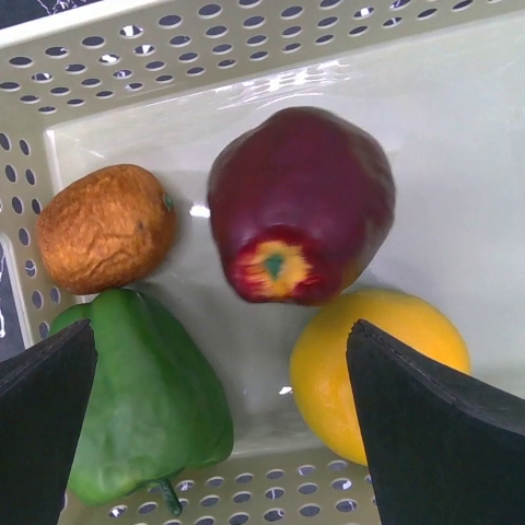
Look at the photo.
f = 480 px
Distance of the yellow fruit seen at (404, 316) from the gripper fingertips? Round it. approx 3 inches
